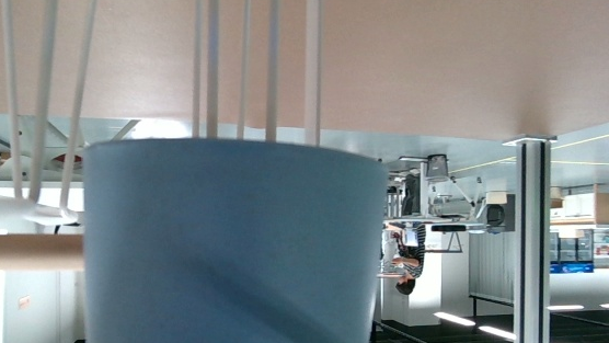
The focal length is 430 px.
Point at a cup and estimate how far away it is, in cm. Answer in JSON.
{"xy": [231, 319], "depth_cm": 9.0}
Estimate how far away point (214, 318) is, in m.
0.090
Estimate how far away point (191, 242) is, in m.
0.088
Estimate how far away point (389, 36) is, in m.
0.340
